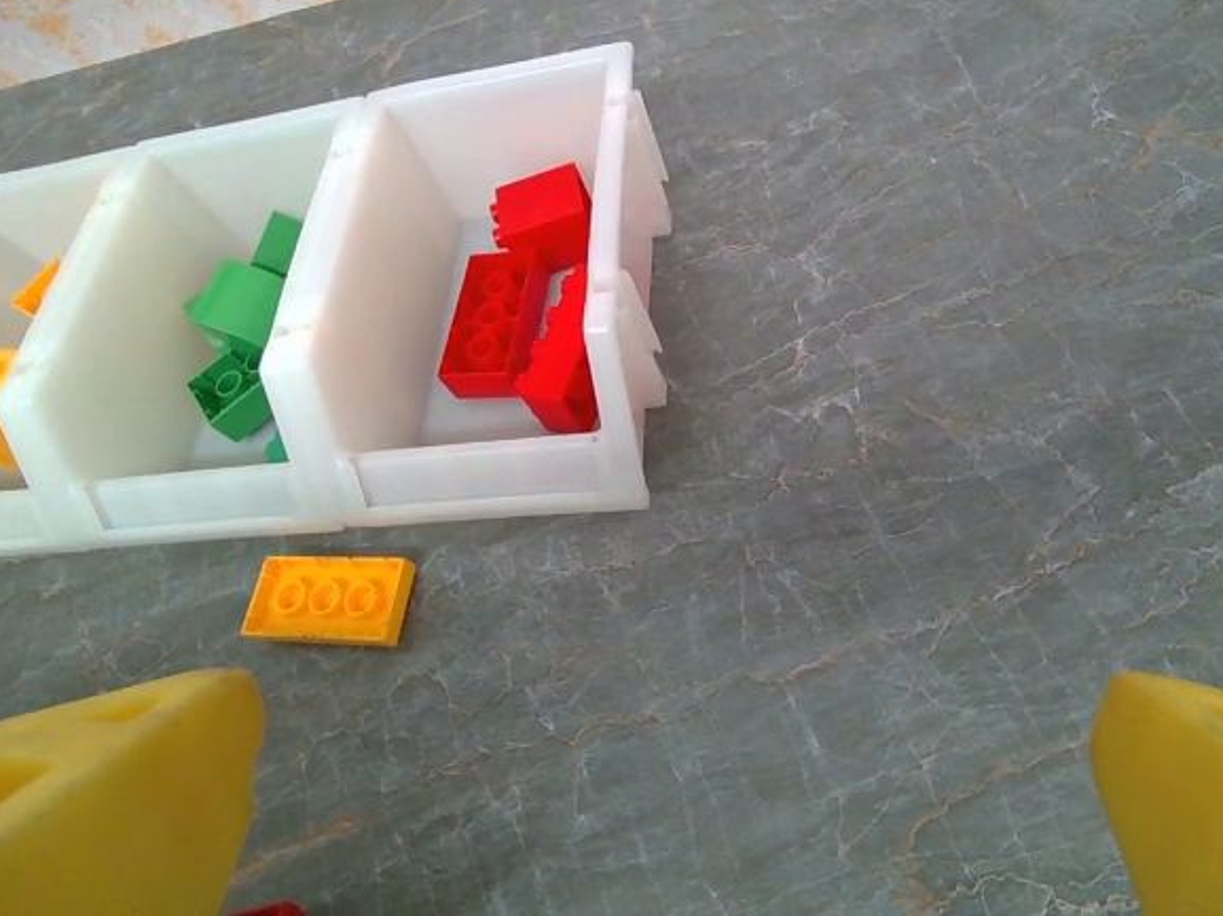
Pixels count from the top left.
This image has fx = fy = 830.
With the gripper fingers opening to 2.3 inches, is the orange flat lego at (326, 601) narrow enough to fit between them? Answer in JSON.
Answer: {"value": true}
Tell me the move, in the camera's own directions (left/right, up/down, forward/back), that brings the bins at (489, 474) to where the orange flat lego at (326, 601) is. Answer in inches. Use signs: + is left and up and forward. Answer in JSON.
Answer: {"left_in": 2.8, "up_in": -2.0, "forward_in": 1.2}
